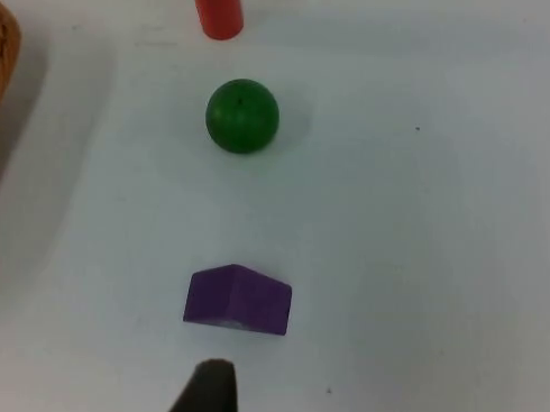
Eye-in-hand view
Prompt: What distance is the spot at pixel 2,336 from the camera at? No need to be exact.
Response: 15 in

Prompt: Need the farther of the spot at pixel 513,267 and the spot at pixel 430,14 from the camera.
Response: The spot at pixel 430,14

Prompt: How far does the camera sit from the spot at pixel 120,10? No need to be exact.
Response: 19 in

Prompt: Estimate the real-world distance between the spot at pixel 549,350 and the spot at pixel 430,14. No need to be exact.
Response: 9 in

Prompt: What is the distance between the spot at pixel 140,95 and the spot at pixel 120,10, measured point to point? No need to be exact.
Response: 3 in

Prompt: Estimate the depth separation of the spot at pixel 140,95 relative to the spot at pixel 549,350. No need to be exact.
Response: 3 in

